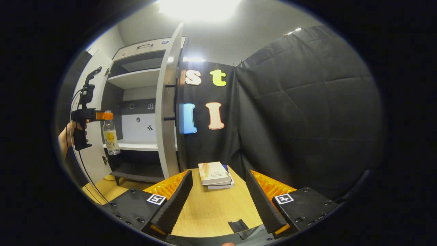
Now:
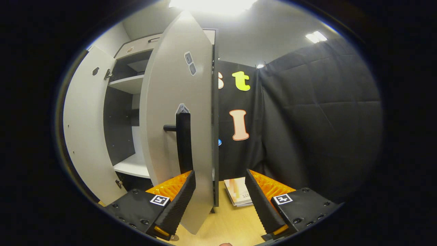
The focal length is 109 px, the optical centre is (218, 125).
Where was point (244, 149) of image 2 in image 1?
[220, 138]
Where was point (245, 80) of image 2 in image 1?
[222, 77]
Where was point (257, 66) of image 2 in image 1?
[235, 64]
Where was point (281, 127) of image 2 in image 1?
[253, 116]
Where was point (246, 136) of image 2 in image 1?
[222, 125]
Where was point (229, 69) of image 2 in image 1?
[208, 68]
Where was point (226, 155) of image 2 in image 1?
[202, 142]
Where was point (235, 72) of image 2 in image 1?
[212, 71]
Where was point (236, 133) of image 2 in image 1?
[212, 122]
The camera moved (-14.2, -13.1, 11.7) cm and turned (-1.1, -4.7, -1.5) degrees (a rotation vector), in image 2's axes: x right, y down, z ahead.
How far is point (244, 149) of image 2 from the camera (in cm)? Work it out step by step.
Same point in image 1: (220, 138)
Lens distortion: too large to triangulate
Depth by eye ≈ 103.0 cm
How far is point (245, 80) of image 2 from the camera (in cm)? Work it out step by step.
Same point in image 1: (222, 77)
Lens distortion: too large to triangulate
Depth by eye ≈ 112.4 cm
